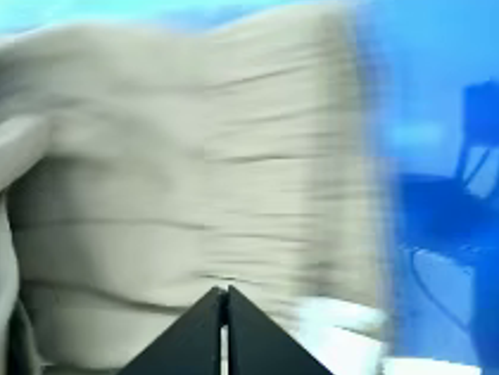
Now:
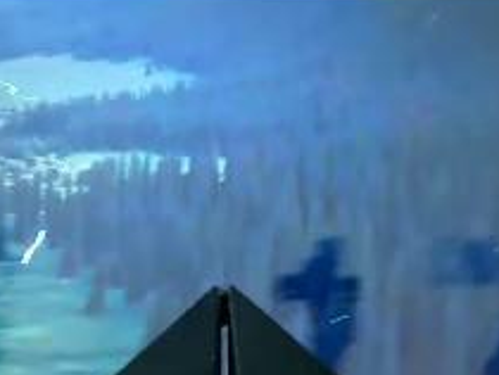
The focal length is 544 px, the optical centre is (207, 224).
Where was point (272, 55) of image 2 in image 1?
out of view
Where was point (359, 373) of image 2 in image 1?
out of view
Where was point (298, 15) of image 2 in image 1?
out of view
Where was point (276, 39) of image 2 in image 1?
out of view
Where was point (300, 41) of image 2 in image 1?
out of view
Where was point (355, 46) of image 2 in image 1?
out of view
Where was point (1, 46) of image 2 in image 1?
out of view
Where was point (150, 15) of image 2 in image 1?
out of view
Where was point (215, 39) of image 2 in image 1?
out of view
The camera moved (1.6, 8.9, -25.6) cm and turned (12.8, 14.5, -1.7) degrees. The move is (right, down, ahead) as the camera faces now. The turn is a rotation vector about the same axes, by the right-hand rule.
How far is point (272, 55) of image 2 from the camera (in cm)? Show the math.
Same point in image 1: out of view, so can't triangulate
Depth by eye ≈ 48.7 cm
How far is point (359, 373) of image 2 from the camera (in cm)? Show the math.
Same point in image 1: out of view, so can't triangulate
Depth by eye ≈ 41.0 cm
